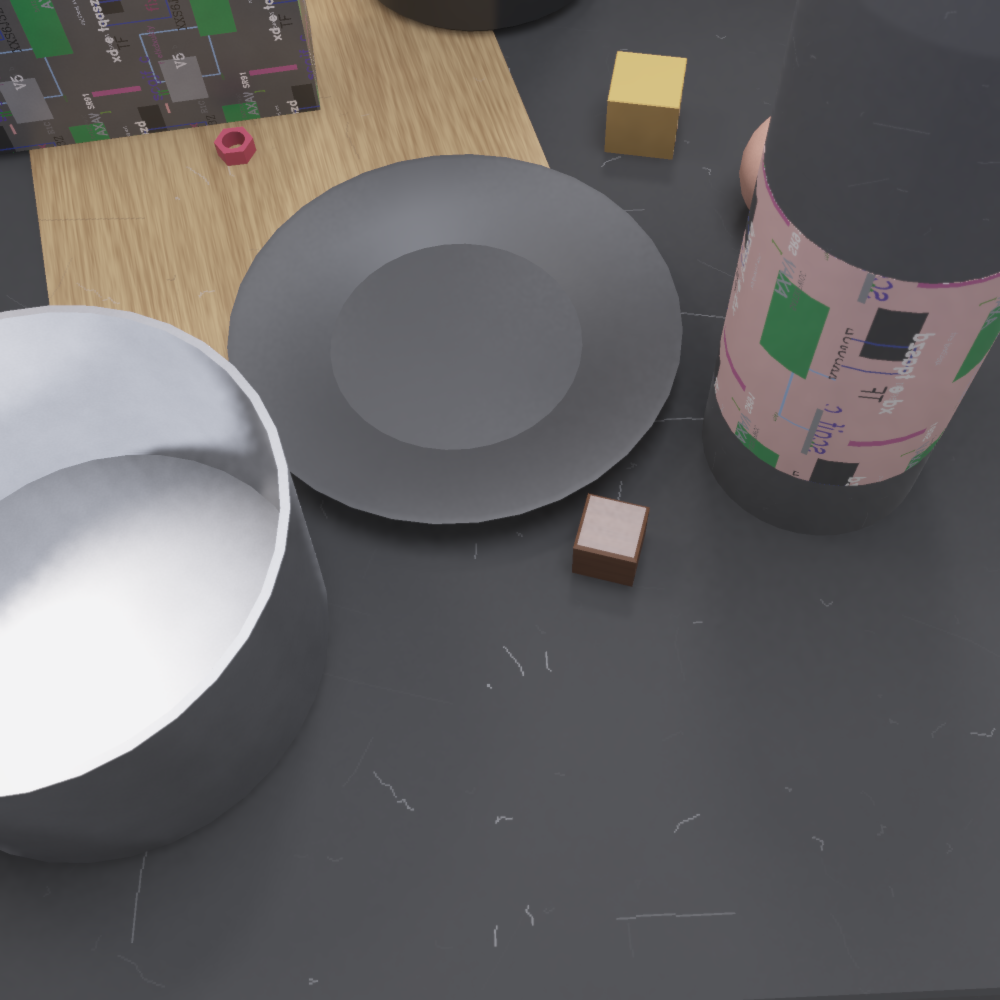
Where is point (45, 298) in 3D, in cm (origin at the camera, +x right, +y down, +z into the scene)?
(-20.3, -9.0, 53.6)

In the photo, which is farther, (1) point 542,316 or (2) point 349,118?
(2) point 349,118

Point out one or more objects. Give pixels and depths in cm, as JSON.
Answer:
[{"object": "block", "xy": [644, 105], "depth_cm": 53.8}, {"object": "plate", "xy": [457, 337], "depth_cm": 51.0}]

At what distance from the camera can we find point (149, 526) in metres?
0.47

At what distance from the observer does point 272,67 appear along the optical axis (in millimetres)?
555

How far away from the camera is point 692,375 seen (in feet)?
1.66

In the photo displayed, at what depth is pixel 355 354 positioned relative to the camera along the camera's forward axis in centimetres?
50.8

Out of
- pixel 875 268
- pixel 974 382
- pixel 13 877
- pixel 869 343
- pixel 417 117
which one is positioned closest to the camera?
pixel 875 268

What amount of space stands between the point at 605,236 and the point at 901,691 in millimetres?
227

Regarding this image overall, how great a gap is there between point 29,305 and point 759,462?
32.8cm

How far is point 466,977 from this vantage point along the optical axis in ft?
1.29

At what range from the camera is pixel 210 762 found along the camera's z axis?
14.91 inches

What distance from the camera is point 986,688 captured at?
43.6 centimetres

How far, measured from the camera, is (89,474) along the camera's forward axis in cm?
48.3

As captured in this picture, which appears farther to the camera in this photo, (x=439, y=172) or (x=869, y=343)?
(x=439, y=172)

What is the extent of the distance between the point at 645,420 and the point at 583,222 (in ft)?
0.35

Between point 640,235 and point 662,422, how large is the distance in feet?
0.28

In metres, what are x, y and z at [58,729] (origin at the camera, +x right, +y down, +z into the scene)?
(-0.160, 0.083, 0.432)
